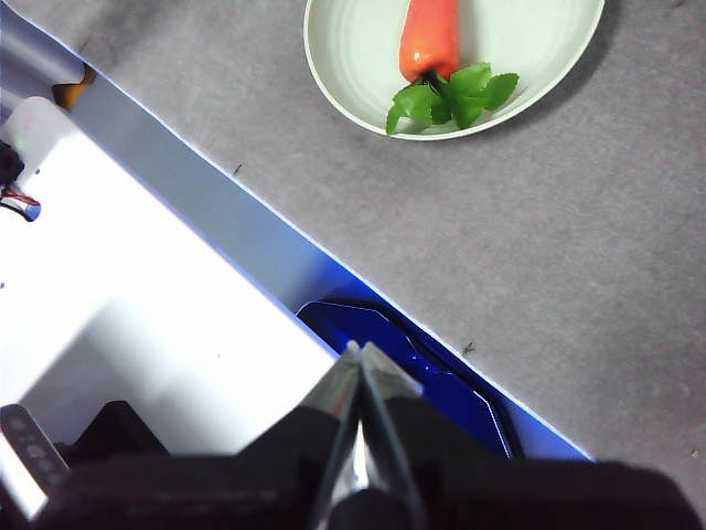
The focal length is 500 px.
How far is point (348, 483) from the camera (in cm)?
11.0
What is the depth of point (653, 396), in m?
0.27
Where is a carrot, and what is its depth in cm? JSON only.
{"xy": [430, 35], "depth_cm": 31.0}
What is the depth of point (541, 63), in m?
0.32
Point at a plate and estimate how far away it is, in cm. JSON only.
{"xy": [535, 39], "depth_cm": 32.9}
